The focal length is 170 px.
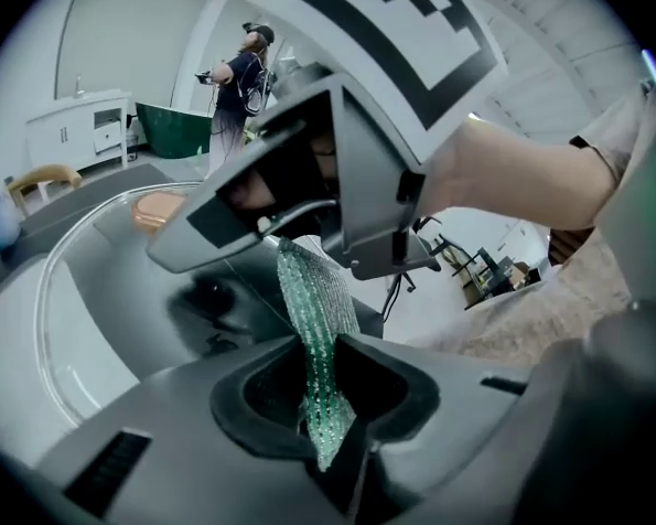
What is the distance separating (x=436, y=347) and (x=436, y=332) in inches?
8.30

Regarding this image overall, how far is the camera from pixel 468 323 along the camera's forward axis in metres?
2.165

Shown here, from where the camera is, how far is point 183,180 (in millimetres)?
1224

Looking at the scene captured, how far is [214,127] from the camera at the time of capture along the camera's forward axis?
0.952 metres

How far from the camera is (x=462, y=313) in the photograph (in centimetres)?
228.2

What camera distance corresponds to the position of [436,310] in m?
1.912

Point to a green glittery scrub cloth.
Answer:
[315, 307]

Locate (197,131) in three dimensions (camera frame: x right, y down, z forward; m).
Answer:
(-1.572, -1.583, 1.344)

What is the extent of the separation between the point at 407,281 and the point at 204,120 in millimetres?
3221

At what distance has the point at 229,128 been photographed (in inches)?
40.34

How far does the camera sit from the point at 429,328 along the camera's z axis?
1.622 metres

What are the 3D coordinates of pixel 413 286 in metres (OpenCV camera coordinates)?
(0.996, 0.280, 1.813)

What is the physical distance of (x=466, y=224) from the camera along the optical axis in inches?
147.29
